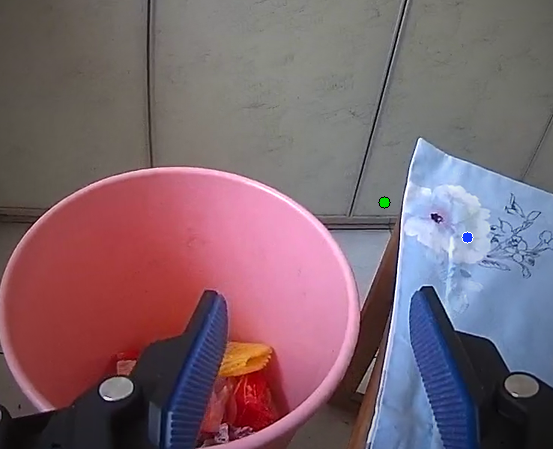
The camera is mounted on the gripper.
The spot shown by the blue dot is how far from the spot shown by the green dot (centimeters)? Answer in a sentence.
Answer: Measured point to point, the spot shown by the green dot and the spot shown by the blue dot are 61.2 cm apart.
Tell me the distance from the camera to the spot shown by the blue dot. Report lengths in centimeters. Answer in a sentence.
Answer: The photo places the spot shown by the blue dot at a depth of 33.8 cm.
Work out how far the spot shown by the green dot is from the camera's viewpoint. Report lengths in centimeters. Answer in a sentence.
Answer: Measured from the camera, the spot shown by the green dot is 94.3 cm away.
